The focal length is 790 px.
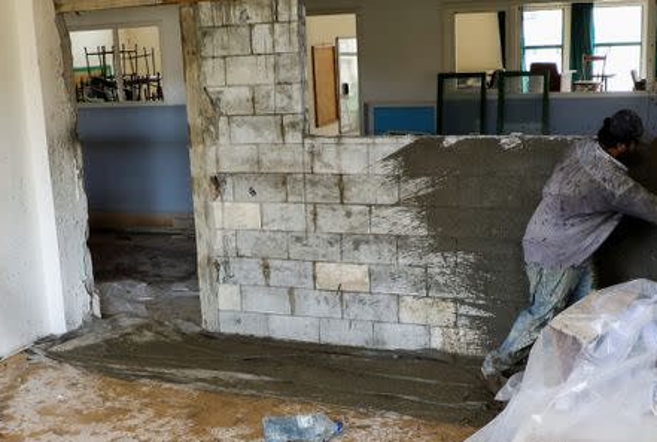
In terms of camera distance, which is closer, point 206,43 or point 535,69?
point 206,43

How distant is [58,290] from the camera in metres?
5.05

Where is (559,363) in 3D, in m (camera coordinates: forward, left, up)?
(2.24, -0.67, -0.41)

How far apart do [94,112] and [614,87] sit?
18.8 ft

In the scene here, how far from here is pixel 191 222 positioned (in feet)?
26.5

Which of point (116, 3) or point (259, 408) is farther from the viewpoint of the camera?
point (116, 3)

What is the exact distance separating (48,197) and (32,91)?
621mm

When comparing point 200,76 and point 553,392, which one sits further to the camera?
point 200,76

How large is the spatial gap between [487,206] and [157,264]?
11.6 feet

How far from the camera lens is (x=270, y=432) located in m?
3.52

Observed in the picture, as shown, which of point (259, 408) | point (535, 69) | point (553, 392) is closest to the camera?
point (553, 392)

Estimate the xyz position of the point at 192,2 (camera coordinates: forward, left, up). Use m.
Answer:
(4.60, 0.75, 1.23)

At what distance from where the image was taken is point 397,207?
4.31m

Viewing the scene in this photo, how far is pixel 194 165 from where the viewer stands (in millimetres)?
4819

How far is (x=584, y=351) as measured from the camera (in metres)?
2.19

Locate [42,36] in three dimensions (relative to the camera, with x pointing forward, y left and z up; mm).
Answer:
(4828, 1644, 1069)

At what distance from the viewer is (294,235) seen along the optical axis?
4604 mm

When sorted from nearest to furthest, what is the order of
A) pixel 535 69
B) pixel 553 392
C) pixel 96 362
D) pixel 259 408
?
pixel 553 392
pixel 259 408
pixel 96 362
pixel 535 69

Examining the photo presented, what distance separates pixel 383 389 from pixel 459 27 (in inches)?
274

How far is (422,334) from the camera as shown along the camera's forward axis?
4370 millimetres

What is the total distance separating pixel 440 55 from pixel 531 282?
394 cm

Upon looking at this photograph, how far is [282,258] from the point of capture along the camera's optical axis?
4665 mm

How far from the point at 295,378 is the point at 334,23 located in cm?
854
